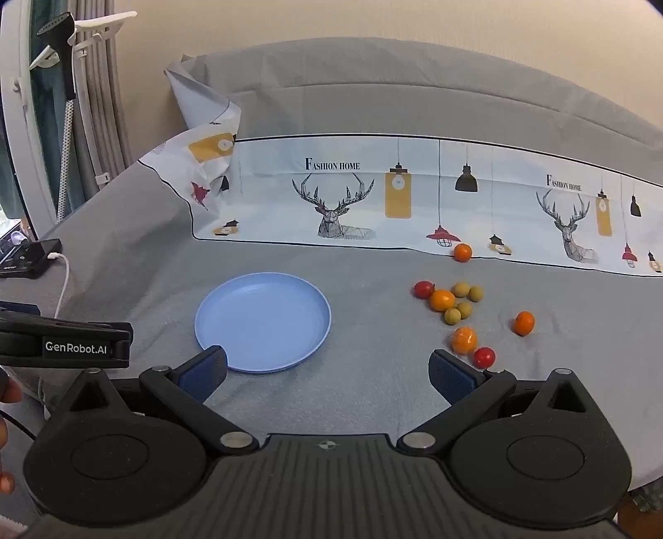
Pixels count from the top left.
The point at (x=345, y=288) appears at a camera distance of 51.7 centimetres.
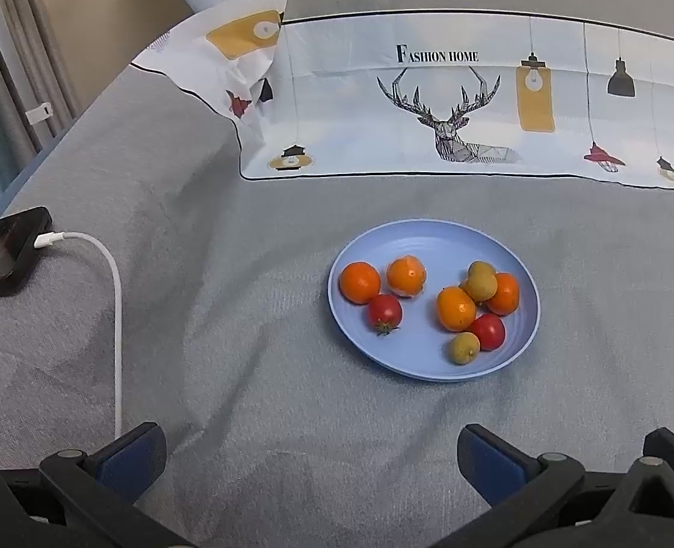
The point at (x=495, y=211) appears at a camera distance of 51.5 centimetres.
